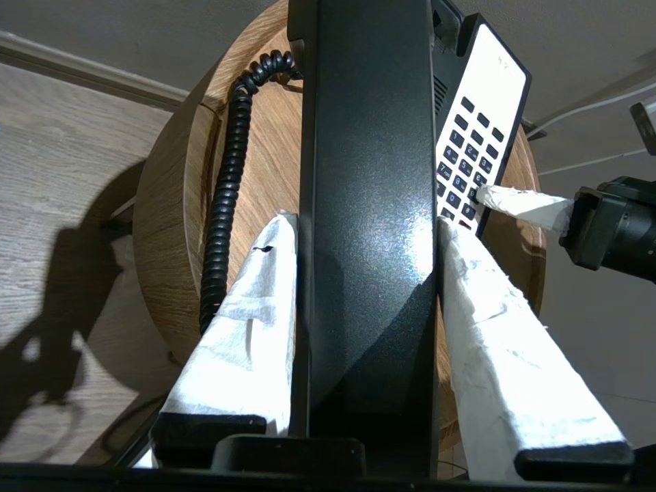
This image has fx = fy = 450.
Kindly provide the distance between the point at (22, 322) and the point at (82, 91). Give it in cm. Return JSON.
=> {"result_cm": 38.7}
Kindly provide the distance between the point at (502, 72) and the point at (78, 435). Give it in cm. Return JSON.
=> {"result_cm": 79.3}
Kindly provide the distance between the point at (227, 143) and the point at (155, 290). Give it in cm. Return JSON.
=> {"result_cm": 11.0}
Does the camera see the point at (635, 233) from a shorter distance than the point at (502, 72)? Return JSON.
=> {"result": true}
